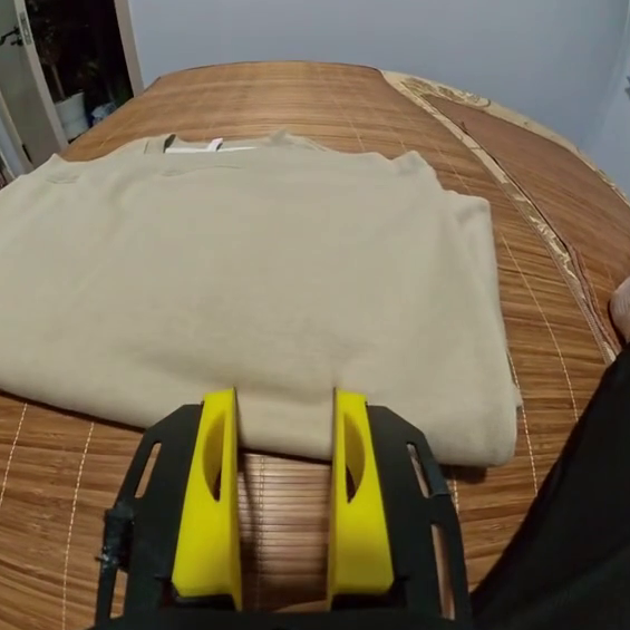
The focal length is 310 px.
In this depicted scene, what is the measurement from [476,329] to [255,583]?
0.26 m

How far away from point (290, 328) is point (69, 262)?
262mm

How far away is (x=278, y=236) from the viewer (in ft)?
1.05

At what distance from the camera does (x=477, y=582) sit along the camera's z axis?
0.16 m

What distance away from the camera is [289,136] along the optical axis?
54.7cm

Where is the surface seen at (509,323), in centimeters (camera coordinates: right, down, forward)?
(21.9, -0.2, 32.4)

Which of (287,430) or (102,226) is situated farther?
(102,226)

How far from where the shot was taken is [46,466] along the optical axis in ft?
0.60

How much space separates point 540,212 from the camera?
53.5cm

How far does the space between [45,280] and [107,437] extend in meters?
0.20

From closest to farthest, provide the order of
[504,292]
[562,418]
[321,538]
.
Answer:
[321,538]
[562,418]
[504,292]

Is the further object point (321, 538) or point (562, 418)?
point (562, 418)

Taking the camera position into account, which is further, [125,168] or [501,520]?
[125,168]

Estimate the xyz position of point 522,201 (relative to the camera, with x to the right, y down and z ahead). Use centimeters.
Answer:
(40.5, -25.1, 54.9)

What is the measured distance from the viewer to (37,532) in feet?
0.47

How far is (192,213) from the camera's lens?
34.7 centimetres

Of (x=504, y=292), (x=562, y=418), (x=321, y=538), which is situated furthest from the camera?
(x=504, y=292)

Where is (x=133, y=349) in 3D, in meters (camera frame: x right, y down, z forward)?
(-0.147, 0.021, 0.228)

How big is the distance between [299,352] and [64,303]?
9.29 inches

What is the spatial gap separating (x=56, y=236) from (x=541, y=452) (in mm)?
590

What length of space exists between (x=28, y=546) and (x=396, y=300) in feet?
1.25

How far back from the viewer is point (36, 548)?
136mm

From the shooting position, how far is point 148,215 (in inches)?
13.53
